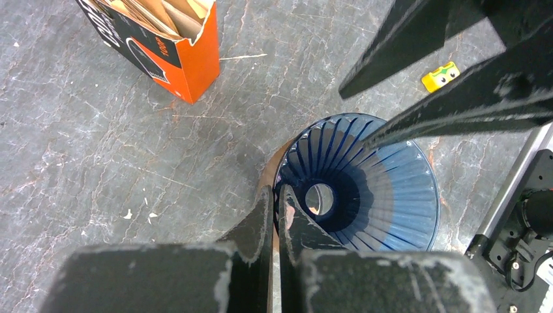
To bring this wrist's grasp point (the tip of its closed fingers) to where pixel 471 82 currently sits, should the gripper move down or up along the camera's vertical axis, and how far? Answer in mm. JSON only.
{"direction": "up", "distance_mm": 45}

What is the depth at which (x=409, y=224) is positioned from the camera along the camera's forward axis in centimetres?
16.4

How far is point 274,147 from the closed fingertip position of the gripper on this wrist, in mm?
202

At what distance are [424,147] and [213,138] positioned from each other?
0.282 metres

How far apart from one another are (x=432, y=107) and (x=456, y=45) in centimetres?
41.3

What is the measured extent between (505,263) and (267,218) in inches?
16.42

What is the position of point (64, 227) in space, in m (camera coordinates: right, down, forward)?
(-0.225, 0.073, 0.291)

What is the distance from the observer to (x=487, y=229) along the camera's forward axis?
0.380 m

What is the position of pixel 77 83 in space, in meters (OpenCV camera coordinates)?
(-0.233, -0.085, 0.321)

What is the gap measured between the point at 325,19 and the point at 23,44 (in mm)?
371

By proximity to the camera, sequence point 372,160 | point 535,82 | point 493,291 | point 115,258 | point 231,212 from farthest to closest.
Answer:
point 493,291 → point 231,212 → point 372,160 → point 535,82 → point 115,258

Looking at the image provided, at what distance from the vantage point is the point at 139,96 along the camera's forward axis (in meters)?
0.330

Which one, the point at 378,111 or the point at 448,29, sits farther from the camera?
the point at 378,111

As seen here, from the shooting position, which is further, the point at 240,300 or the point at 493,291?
the point at 493,291

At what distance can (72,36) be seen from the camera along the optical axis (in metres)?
0.330

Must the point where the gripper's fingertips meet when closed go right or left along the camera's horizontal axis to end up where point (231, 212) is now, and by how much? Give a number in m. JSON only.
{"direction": "left", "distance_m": 0.054}

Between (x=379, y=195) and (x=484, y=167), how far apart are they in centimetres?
31.0

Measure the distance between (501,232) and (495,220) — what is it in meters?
0.018

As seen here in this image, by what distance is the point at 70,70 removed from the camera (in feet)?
1.056

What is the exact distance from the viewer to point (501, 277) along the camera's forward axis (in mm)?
365

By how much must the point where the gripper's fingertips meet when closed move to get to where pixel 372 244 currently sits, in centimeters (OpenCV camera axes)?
(5.9, 3.6, 2.5)

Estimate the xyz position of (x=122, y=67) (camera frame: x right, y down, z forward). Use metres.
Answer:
(-0.189, -0.107, 0.333)

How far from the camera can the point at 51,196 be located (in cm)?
29.4

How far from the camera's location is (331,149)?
18.7 cm

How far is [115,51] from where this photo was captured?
33.6 cm

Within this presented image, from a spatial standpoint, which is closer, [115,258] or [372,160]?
[115,258]

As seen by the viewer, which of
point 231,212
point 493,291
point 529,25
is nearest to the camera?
point 529,25
